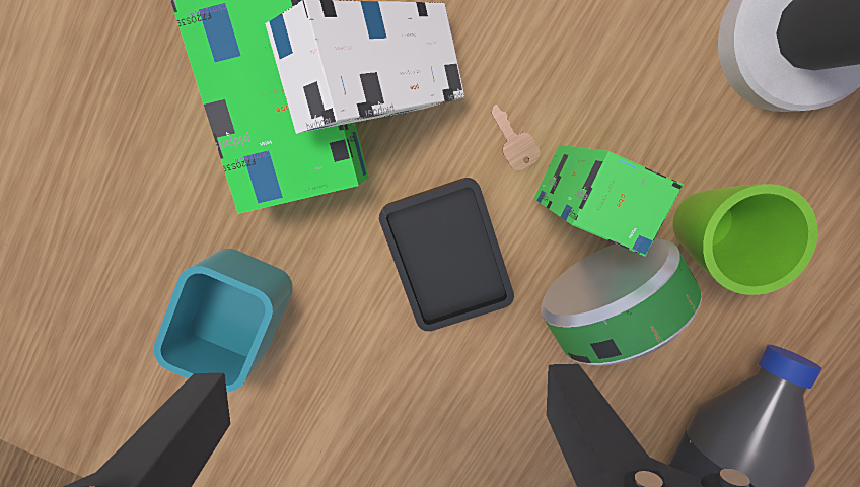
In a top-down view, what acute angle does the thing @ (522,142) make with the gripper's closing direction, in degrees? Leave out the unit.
59
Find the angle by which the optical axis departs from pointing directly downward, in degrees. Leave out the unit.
13
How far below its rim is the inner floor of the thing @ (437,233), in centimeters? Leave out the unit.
0.8
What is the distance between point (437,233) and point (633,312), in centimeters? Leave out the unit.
12.9
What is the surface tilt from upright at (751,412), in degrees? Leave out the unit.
30
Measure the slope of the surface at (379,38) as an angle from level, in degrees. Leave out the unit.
48
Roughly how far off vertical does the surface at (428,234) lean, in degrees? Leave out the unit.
90
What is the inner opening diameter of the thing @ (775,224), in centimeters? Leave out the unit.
5.1
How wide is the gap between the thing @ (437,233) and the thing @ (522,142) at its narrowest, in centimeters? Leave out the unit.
2.3
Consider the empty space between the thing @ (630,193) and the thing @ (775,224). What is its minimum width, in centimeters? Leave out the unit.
3.9
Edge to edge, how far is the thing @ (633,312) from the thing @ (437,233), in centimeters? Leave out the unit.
1.9
